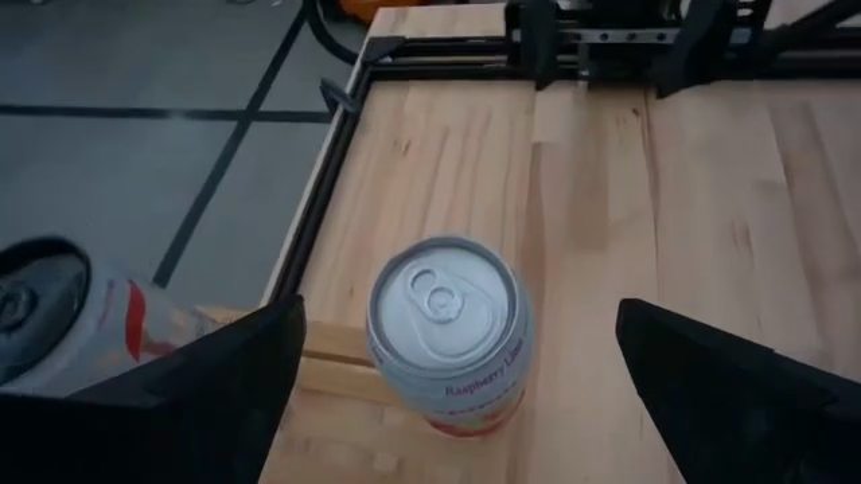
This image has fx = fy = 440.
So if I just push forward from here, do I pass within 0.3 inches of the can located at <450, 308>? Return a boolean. false
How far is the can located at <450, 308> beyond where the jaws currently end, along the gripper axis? 39 millimeters
